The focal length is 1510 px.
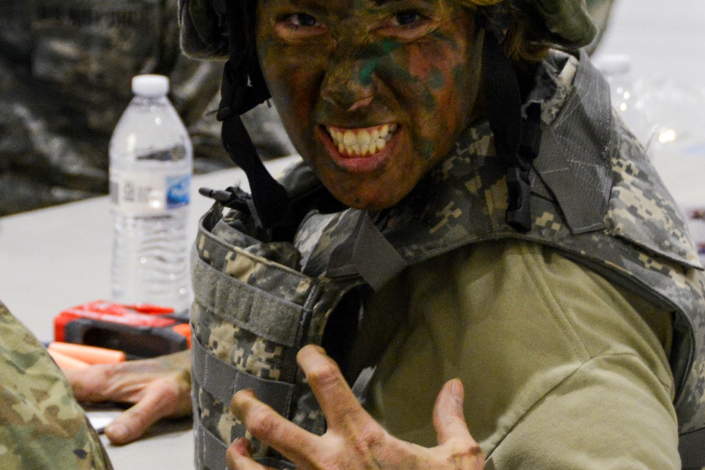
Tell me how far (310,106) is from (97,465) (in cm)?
39

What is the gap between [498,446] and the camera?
126 cm

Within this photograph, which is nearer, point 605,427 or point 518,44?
point 605,427

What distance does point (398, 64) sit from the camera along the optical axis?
1.37 metres

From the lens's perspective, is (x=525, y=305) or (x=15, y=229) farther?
(x=15, y=229)

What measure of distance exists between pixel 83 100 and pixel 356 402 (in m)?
2.42

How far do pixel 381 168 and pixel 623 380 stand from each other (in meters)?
0.31

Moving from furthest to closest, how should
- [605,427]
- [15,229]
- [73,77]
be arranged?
[73,77] → [15,229] → [605,427]

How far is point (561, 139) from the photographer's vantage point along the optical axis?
1427 mm

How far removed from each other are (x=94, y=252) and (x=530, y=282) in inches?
55.2

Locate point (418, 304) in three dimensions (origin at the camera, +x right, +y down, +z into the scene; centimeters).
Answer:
(6, 6, 139)

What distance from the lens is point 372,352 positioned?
144 centimetres

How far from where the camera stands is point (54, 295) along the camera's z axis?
7.76ft

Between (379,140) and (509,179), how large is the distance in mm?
125

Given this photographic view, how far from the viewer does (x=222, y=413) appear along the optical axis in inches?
60.2

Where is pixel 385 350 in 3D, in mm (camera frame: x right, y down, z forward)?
(31, 108, 1420)

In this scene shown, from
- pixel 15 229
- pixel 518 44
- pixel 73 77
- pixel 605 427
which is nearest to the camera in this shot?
pixel 605 427

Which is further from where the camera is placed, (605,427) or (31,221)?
(31,221)

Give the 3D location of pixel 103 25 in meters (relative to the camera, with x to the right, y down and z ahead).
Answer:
(-0.58, -0.48, 3.47)

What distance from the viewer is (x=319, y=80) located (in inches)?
55.5

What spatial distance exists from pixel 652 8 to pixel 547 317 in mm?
7817

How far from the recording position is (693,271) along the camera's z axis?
55.5 inches

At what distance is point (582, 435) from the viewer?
4.00 feet
